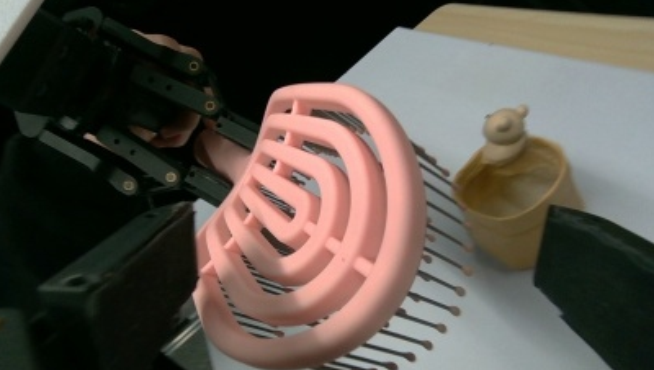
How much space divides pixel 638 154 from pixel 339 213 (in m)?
0.31

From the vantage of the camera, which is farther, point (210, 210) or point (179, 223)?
point (210, 210)

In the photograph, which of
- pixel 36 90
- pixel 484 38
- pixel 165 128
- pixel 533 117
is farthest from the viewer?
pixel 484 38

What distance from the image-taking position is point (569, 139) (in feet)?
1.04

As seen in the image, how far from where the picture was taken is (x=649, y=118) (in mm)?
291

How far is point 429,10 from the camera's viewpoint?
1365 millimetres

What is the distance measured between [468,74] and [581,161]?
186 mm

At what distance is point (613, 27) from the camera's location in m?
0.40

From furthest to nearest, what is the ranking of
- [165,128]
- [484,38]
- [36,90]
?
[484,38], [165,128], [36,90]

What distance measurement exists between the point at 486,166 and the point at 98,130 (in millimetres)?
256

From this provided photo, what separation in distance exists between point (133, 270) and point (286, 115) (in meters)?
0.08

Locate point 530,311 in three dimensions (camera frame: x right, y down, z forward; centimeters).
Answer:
(14.7, 9.1, 25.3)

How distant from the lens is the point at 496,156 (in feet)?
0.84

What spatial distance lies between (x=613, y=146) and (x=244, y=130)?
303 millimetres

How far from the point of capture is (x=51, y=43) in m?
0.15

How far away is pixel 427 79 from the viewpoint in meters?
0.47

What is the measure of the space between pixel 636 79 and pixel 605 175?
0.11 metres

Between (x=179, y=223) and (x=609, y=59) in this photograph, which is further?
(x=609, y=59)

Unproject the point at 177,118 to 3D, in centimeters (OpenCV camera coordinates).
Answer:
(-9.0, -4.0, 21.3)

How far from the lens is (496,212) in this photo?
29.8cm

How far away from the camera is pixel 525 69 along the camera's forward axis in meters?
0.40

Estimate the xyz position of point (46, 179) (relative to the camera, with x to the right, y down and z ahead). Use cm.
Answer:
(-18.5, -0.4, 23.4)

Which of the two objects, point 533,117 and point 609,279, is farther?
point 533,117
